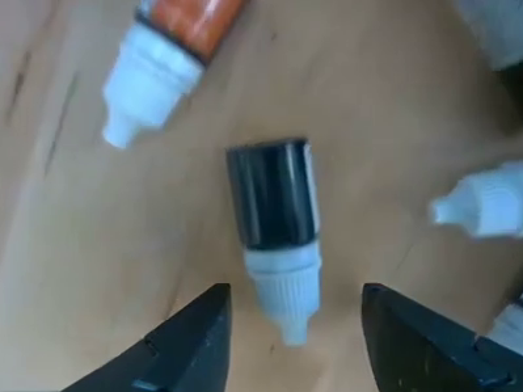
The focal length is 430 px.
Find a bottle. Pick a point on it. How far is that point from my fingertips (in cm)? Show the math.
Where the fingertips would meet: at (307, 308), depth ~ 10.9 cm
Bottle: at (176, 34), depth ~ 8.6 cm
Ahead = object depth - fingertip depth = 8.6 - 10.9 = -2.3 cm
Right of the fingertips ~ -2.9 cm
Down from the fingertips ~ -5.9 cm
Straight-line distance = sqrt(ahead**2 + right**2 + down**2) = sqrt((-2.3)**2 + (-2.9)**2 + (-5.9)**2) = 7.0 cm
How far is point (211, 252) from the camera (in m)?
0.110
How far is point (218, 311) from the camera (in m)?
0.089
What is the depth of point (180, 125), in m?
0.104
